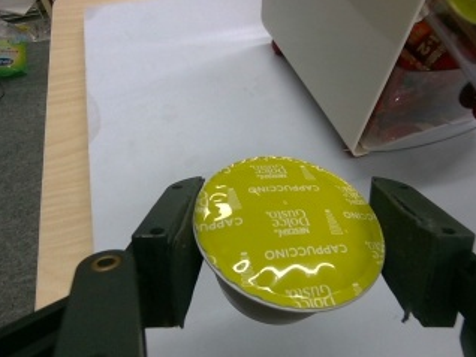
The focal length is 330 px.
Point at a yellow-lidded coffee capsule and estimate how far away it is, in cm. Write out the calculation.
Location: (289, 241)
Opposite edges: (196, 234), (380, 234)
Size in pixels = 380 - 196 = 184 px
Real size ~ 5.0 cm
Distance from the camera = focal length * real size / size in pixels = 330 * 5.0 / 184 = 9.0 cm
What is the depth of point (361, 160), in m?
0.22
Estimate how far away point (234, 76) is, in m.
0.26
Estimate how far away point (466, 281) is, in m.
0.07
